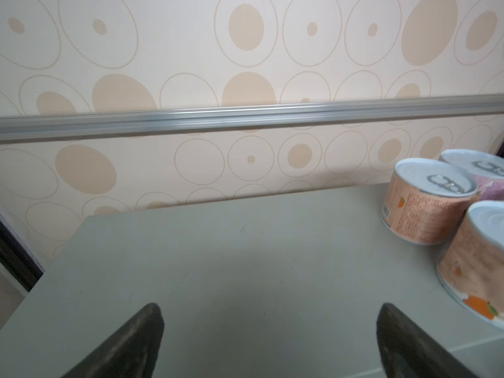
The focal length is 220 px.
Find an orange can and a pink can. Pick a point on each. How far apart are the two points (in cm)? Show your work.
Orange can: pixel (431, 189), depth ~ 21.0 cm
Pink can: pixel (496, 174), depth ~ 22.9 cm
Offset across the image ~ 8.4 cm
Depth offset = 22.9 - 21.0 = 1.9 cm
Distance = sqrt(offset across the image**2 + depth offset**2) = sqrt(8.4**2 + 1.9**2) = 8.6 cm
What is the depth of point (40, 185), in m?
0.441
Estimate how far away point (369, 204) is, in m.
0.294
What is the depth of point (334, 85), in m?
0.427
